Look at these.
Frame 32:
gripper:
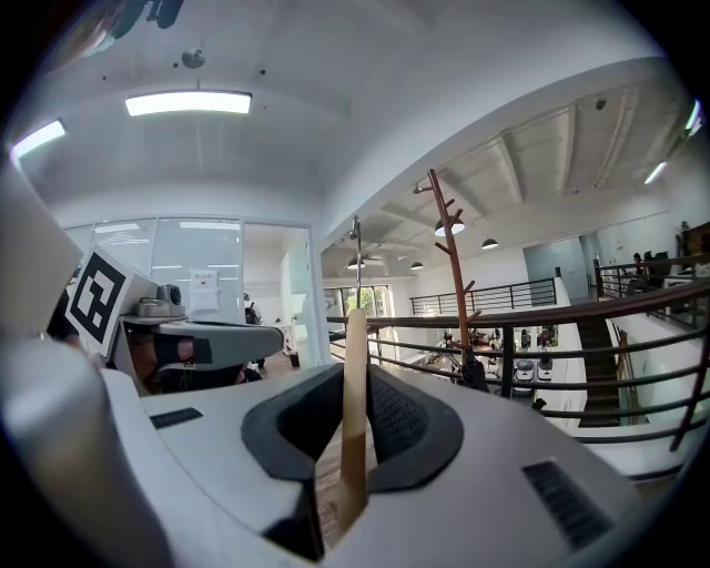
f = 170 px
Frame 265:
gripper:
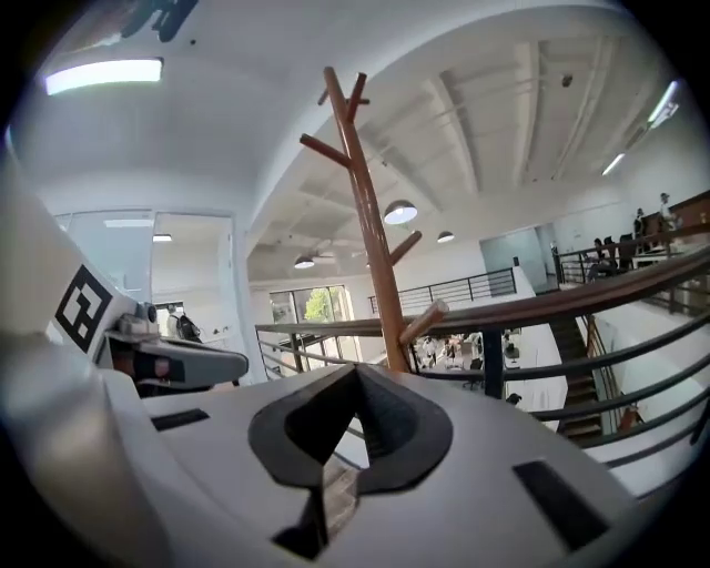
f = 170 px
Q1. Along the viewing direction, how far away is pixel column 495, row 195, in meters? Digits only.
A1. 5.11

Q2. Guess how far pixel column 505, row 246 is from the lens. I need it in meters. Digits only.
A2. 5.41

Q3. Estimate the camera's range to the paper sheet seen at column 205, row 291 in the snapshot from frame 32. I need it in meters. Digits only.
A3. 1.93

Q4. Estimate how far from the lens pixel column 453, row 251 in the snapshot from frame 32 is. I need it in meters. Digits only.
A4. 0.69

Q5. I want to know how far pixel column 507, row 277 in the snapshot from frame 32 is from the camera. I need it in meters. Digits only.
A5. 5.73

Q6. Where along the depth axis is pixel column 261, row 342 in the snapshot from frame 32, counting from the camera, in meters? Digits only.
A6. 0.13

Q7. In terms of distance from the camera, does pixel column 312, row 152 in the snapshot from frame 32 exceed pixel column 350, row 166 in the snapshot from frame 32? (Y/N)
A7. Y.

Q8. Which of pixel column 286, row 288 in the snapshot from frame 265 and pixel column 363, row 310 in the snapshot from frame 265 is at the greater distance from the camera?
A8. pixel column 363, row 310 in the snapshot from frame 265

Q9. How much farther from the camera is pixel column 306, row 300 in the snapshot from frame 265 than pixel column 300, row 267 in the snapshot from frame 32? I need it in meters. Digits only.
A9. 4.59

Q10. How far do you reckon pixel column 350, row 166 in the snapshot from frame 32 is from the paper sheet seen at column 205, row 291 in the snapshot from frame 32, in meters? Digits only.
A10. 2.79

